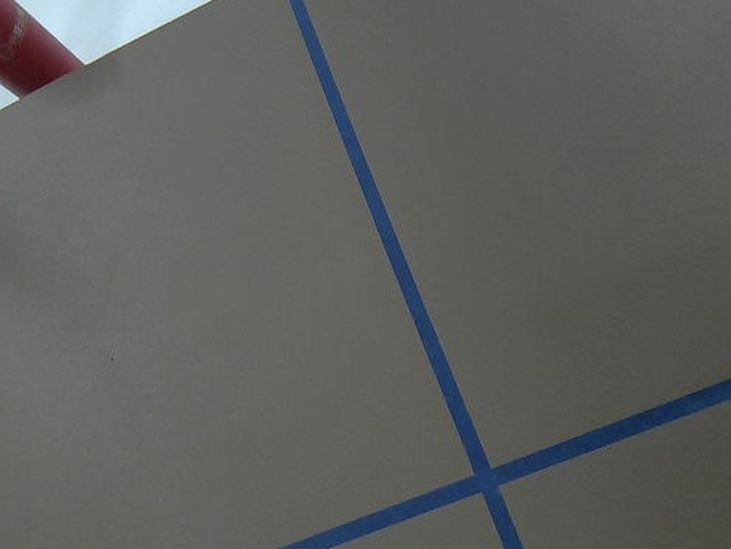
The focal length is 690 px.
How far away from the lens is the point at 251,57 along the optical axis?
1.691ft

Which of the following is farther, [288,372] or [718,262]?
[288,372]

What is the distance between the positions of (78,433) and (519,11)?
0.417 m

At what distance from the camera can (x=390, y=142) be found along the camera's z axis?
47.1cm

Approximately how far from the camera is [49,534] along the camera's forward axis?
17.85 inches

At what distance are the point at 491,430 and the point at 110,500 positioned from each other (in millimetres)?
252

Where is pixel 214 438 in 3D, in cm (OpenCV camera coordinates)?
(-9.8, 10.6, 44.5)

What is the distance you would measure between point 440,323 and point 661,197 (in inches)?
5.99

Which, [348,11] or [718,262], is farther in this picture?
[348,11]

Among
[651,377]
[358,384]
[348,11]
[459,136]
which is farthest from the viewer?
[348,11]

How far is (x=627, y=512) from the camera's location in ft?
1.248

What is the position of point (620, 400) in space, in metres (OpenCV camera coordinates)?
(0.144, 0.072, 0.395)

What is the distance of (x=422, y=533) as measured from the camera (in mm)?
401

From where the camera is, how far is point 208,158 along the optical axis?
1.646 ft

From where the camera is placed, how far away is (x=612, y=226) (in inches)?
16.62

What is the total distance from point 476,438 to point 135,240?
27.6 cm

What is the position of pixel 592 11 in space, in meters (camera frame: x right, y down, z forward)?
(0.149, -0.173, 0.462)

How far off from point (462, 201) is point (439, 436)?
149 mm

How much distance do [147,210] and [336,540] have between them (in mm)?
266

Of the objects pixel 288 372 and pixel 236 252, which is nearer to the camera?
pixel 288 372

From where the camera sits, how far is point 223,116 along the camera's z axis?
0.508m

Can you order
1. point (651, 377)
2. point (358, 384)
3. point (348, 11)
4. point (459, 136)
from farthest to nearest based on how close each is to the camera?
1. point (348, 11)
2. point (459, 136)
3. point (358, 384)
4. point (651, 377)

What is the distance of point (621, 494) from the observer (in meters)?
0.383
